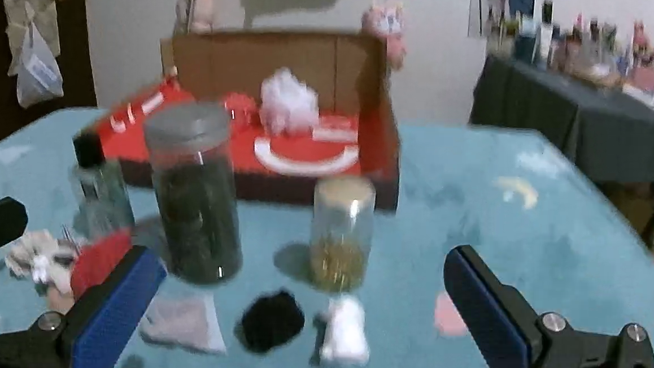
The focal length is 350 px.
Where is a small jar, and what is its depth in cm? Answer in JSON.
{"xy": [344, 202], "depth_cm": 21.3}
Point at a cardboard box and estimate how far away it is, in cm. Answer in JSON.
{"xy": [344, 66], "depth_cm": 52.5}
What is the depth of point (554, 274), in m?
0.23
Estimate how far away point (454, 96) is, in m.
1.31
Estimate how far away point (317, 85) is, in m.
0.55
